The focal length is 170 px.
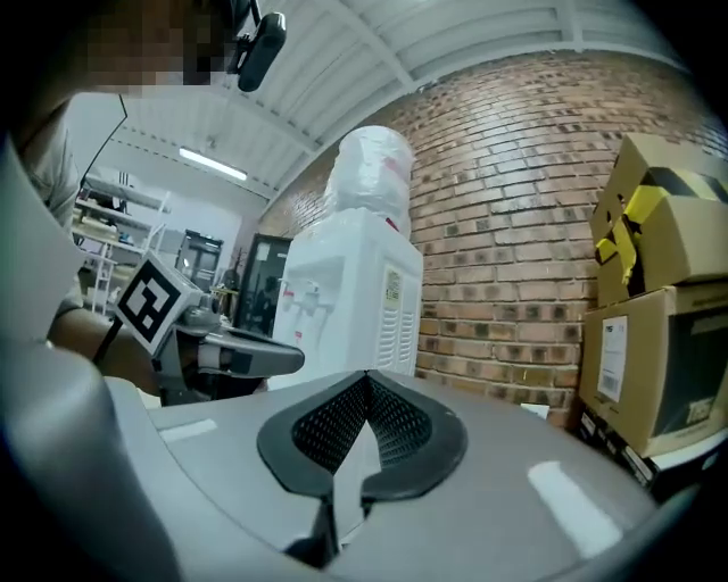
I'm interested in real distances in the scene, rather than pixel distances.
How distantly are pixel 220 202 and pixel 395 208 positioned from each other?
4231 mm

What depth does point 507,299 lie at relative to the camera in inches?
17.02

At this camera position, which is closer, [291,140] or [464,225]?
[464,225]

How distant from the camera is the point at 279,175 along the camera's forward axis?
2646mm

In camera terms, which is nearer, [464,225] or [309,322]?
[309,322]

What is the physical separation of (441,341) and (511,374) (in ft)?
0.793

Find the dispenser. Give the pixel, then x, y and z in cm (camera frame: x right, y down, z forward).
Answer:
(353, 284), at (-2.1, -0.3, 27.2)

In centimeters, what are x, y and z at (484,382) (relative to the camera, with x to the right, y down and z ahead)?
(35.8, 29.4, 42.3)

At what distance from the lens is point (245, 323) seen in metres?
0.861

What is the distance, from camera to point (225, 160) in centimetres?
210.2

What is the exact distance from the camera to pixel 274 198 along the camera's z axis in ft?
9.247

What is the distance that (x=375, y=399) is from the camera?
0.297 feet

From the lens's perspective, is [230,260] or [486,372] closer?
[486,372]

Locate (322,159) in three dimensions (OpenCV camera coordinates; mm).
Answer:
(-497, -1434, 1655)

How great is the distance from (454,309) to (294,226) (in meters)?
1.691

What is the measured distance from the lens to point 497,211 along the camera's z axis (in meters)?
0.488

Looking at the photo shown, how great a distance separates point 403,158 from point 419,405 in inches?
24.87

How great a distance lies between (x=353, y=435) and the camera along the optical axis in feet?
0.261
